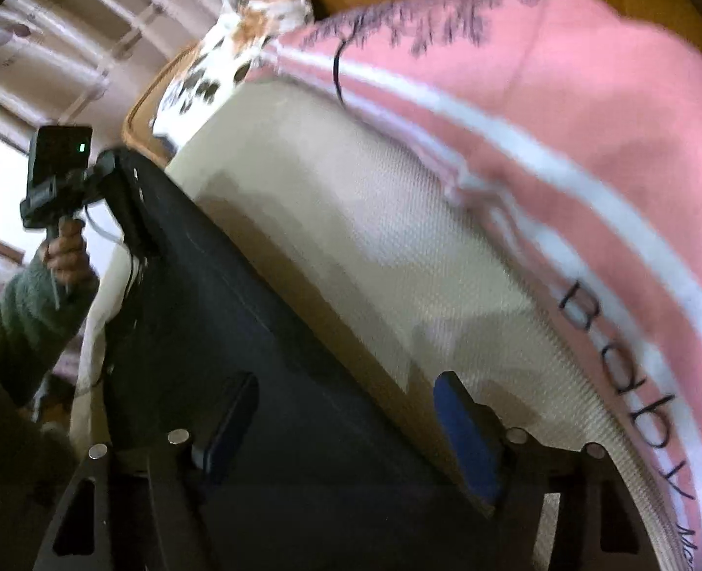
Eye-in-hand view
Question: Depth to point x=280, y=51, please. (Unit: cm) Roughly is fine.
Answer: 28 cm

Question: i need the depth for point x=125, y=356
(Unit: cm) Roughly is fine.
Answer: 32 cm

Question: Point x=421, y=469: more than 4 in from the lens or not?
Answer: Yes

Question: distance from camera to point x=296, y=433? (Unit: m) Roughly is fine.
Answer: 0.16 m

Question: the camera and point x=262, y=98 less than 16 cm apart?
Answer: No

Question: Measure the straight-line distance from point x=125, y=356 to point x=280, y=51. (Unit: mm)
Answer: 439 mm

